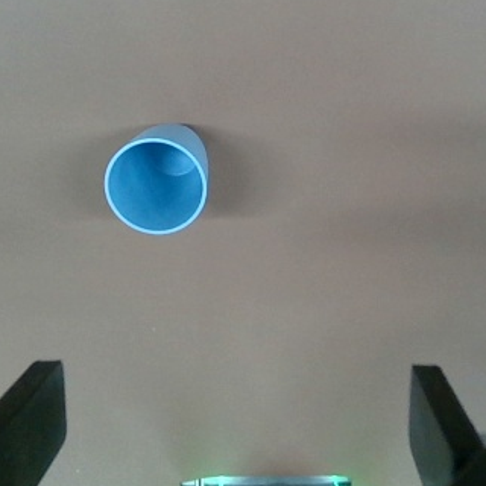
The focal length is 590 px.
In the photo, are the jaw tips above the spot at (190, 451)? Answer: Yes.
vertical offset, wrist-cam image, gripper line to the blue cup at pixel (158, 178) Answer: Just 0.3 cm up.
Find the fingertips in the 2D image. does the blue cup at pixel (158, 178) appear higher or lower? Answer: In the 2D image, the blue cup at pixel (158, 178) appears higher than the fingertips.
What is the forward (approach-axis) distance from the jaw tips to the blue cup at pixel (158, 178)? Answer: Estimated 38.4 cm.
